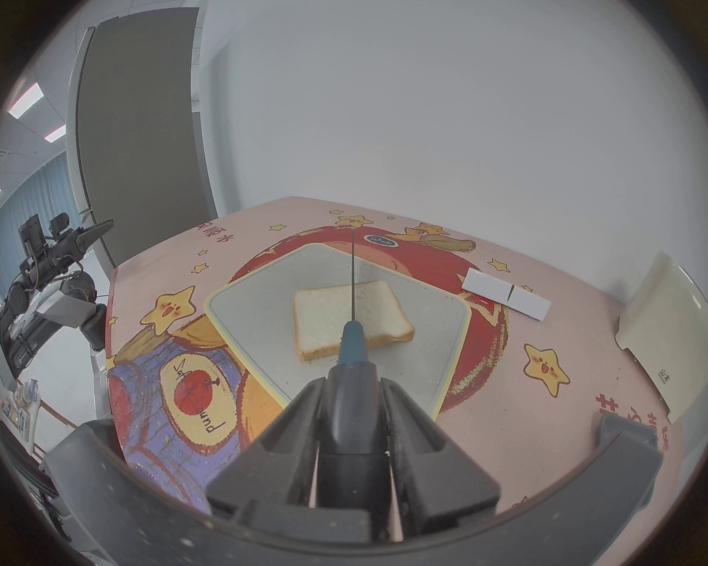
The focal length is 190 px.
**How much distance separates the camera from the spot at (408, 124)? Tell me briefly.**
Close to 12.6 inches.

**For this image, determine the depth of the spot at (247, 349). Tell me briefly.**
5.6 inches.

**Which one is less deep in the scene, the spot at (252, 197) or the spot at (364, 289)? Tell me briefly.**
The spot at (364, 289), I think.

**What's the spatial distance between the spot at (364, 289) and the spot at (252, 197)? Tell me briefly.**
It comes to 31.2 inches.

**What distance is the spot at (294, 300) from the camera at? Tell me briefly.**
I'd estimate 6.9 inches.

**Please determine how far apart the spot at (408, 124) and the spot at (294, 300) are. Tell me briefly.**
It comes to 16.1 inches.

